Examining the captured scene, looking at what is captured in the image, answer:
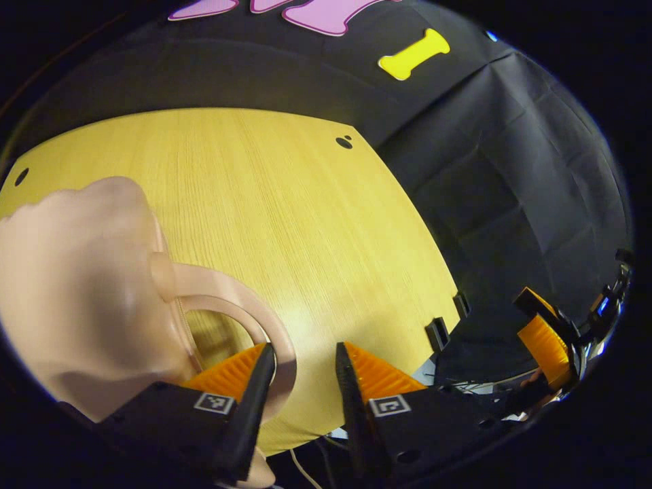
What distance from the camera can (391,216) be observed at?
52.5 cm

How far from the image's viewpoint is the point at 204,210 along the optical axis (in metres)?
0.279

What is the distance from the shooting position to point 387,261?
433 mm

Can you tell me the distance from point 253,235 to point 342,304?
0.586ft

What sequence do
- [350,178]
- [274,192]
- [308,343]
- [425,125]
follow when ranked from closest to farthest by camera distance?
[308,343] < [274,192] < [350,178] < [425,125]

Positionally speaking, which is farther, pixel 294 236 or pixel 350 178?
pixel 350 178

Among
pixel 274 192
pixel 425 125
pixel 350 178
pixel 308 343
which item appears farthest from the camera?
pixel 425 125

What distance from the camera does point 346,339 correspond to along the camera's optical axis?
29.8cm

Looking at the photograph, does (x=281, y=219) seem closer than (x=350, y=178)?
Yes

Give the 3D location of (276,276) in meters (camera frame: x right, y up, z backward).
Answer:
(-0.068, -0.049, -0.294)

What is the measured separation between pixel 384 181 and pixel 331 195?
24.4cm

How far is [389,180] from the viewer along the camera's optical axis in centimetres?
61.9

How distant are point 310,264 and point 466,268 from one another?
0.940 meters

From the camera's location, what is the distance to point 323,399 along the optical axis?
0.229 meters

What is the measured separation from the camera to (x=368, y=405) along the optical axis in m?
0.065

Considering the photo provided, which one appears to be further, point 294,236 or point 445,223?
point 445,223

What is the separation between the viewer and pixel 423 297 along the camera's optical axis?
444mm

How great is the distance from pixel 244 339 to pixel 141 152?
381 millimetres

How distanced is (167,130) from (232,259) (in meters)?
0.339

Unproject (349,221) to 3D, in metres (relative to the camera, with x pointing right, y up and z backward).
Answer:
(0.046, 0.052, -0.432)

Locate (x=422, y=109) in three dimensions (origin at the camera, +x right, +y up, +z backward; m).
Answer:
(0.404, 0.625, -0.668)

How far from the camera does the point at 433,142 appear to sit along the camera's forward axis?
74.6 centimetres

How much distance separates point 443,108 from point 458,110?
0.208 feet
